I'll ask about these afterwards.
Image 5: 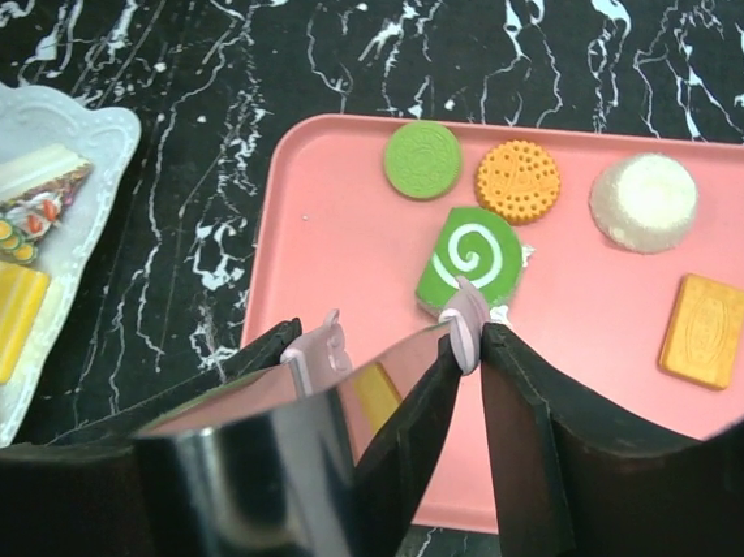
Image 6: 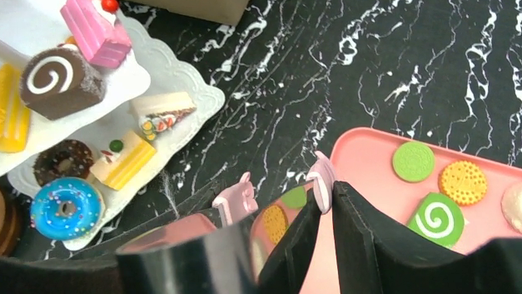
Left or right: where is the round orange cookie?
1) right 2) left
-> 1
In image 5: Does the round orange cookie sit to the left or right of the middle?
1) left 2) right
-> 2
